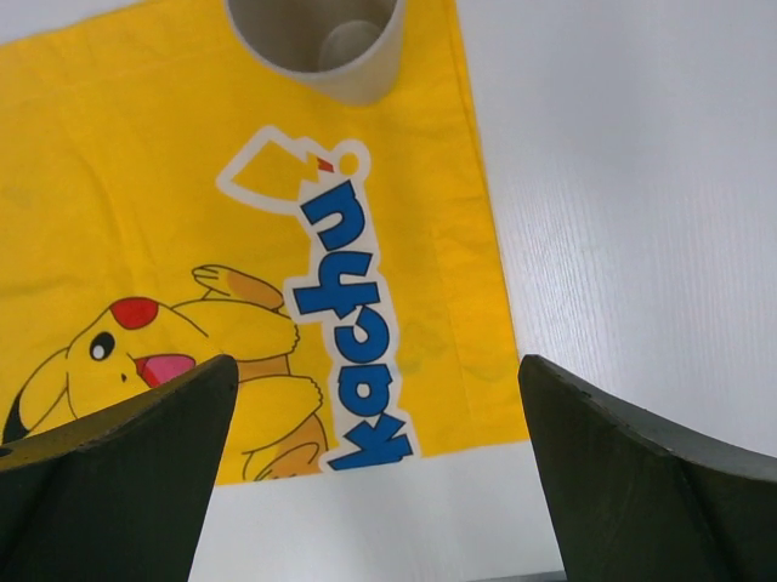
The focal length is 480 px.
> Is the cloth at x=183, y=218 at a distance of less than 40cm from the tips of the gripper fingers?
Yes
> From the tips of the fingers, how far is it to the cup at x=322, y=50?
27.7cm
